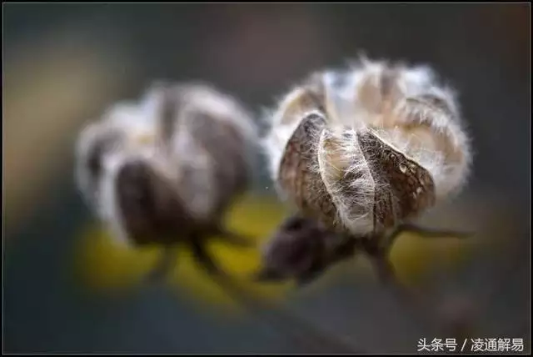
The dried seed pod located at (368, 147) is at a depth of 123 mm.
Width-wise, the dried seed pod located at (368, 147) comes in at 22 mm.
